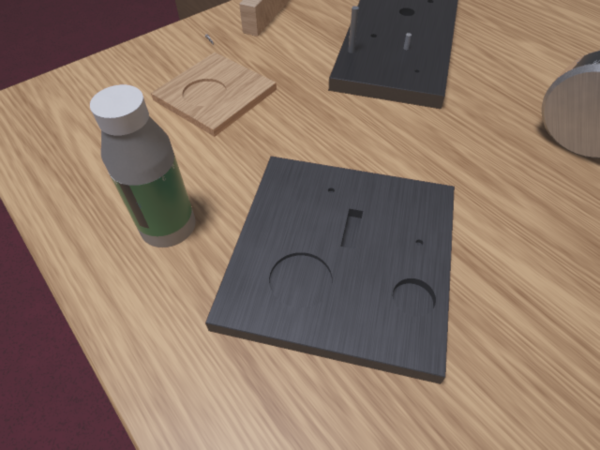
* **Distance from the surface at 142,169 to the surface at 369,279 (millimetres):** 166 millimeters
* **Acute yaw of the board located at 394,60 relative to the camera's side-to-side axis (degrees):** 74 deg
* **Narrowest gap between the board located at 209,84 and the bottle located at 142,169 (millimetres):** 83 millimeters
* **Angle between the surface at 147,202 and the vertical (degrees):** 0 deg
